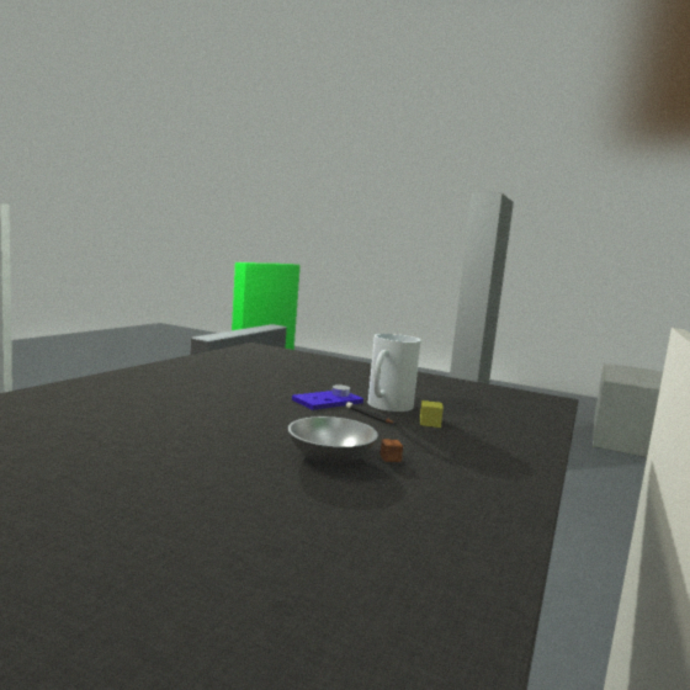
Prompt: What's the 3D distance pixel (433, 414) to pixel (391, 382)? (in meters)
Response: 0.094

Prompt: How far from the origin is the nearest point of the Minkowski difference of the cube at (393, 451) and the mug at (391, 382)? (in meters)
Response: 0.175

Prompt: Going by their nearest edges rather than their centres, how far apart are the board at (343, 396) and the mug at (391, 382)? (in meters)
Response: 0.008

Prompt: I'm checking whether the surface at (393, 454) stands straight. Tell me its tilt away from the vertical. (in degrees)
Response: 0

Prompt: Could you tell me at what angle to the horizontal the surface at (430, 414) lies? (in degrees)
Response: 90

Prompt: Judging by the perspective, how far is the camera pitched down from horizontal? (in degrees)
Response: 10

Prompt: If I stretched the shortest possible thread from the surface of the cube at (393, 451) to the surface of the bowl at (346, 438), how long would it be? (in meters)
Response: 0.014

